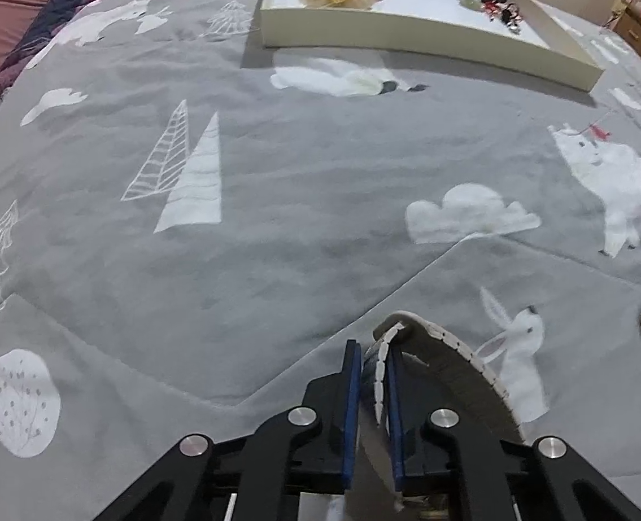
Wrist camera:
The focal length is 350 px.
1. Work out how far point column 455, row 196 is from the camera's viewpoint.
about 17.4 cm
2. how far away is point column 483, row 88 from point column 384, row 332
about 21.6 cm
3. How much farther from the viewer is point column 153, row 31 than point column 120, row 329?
about 11.8 cm
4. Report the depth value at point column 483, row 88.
about 22.6 cm
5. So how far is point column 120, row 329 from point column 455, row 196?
about 17.8 cm
